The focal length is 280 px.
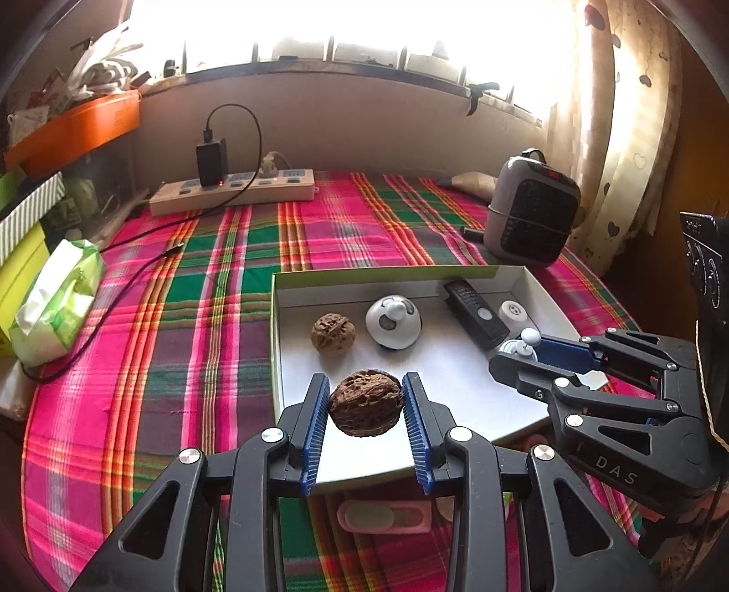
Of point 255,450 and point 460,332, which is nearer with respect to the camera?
point 255,450

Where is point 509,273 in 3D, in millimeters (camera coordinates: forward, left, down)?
(253, -145, -36)

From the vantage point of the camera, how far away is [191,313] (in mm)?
203

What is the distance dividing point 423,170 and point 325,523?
600 millimetres

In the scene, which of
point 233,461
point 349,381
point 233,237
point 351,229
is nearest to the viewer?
point 233,461

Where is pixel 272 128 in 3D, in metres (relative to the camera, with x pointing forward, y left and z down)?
(0.414, 0.166, -0.330)

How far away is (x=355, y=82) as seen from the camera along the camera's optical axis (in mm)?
389

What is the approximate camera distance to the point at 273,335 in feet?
0.509

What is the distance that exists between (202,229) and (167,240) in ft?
0.155

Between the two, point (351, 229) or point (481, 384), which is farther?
point (351, 229)

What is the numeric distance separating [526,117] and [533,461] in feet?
2.471

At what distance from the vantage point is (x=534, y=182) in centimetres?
24.7

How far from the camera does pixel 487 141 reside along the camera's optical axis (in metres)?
0.510

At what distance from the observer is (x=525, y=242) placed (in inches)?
11.57

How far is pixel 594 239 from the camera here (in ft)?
2.223

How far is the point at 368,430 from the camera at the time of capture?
0.344 ft

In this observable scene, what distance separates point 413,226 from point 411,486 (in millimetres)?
299

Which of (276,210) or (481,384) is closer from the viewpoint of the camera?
(481,384)

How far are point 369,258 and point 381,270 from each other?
69 mm

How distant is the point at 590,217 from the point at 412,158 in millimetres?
644

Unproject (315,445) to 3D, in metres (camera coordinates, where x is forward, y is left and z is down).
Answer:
(0.080, 0.015, 0.043)

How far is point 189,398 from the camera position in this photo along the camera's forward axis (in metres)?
0.153

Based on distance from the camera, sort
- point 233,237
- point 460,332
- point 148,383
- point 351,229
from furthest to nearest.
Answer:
point 351,229 → point 233,237 → point 460,332 → point 148,383
